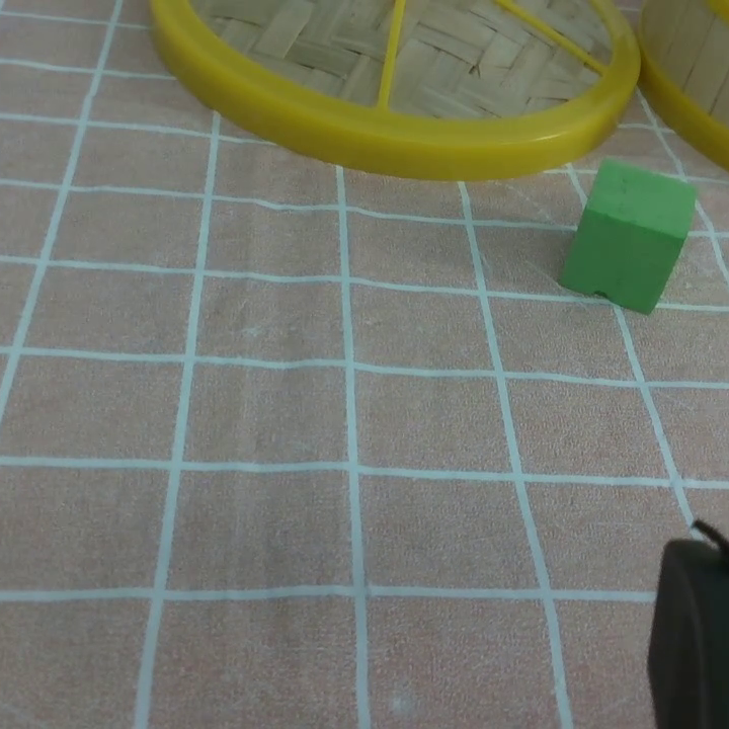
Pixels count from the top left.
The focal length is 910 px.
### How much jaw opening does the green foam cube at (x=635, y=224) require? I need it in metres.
Around 0.033 m.

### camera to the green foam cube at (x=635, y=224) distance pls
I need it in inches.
Around 11.4 in.

